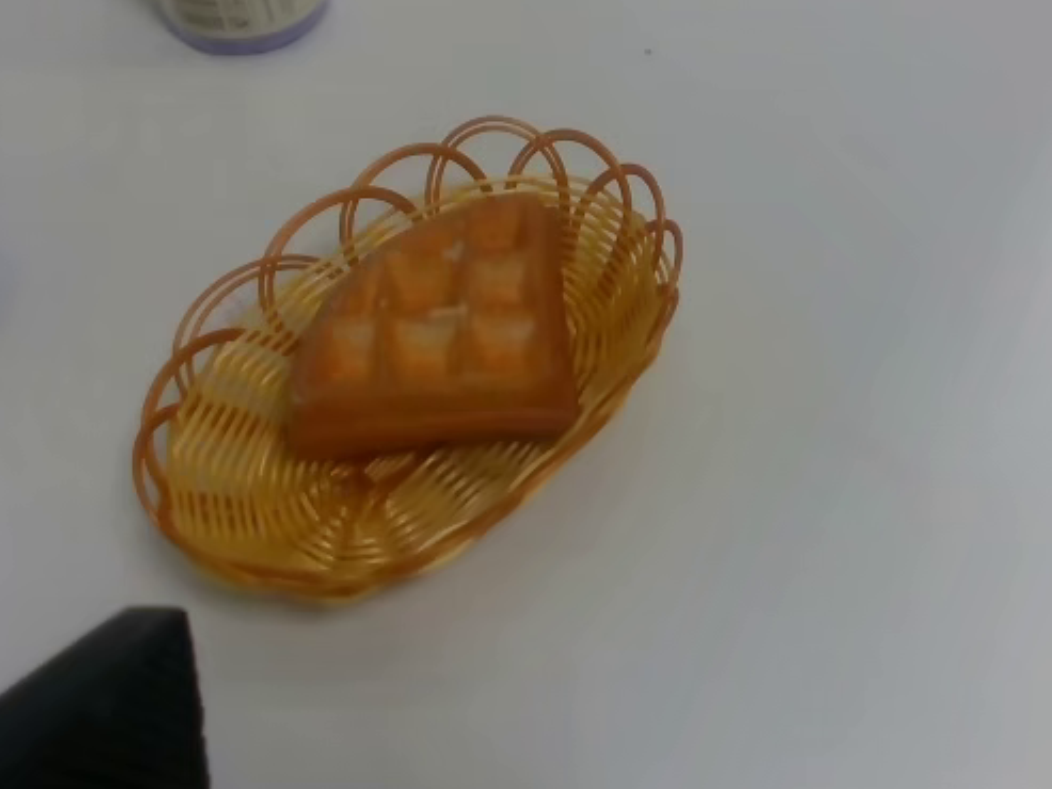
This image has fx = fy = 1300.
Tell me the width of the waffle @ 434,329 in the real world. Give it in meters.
0.076 meters.
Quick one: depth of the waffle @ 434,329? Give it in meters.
0.373 meters.
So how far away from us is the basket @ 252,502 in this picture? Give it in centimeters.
37.8 centimeters.
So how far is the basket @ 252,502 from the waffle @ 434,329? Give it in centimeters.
7.3 centimeters.
